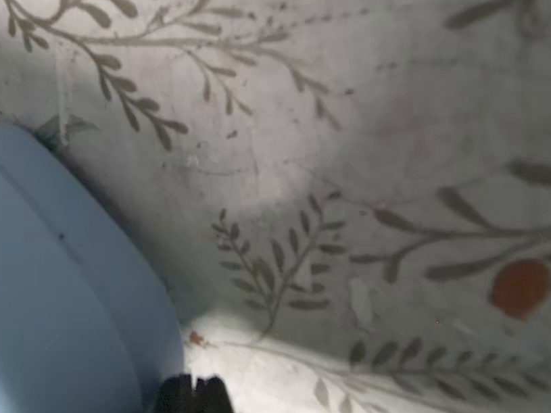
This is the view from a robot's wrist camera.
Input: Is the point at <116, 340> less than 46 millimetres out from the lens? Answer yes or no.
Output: No
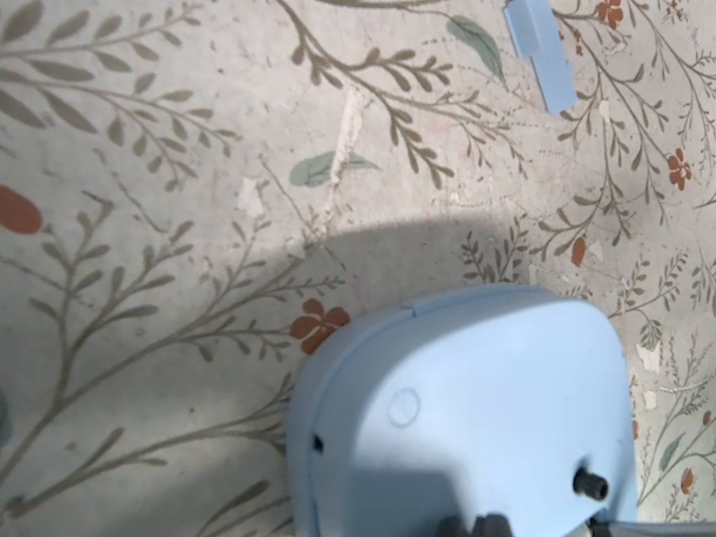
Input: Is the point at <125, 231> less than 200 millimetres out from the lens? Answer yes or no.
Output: Yes
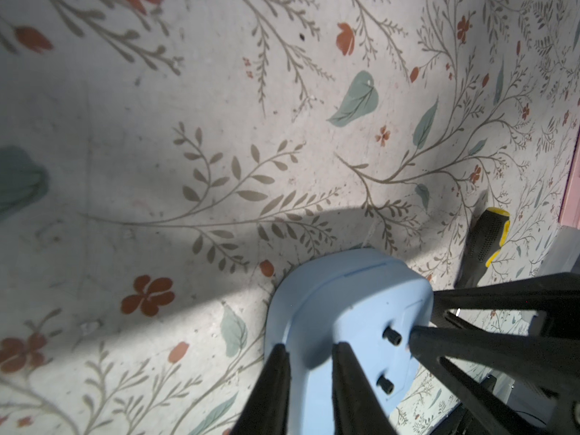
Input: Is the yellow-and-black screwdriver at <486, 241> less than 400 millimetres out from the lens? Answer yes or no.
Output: Yes
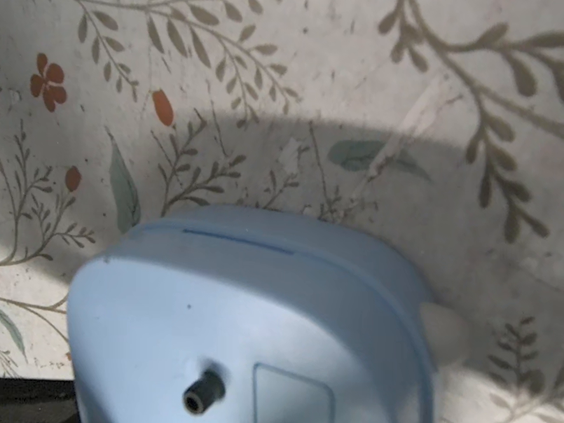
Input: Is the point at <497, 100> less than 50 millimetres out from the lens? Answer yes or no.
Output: No
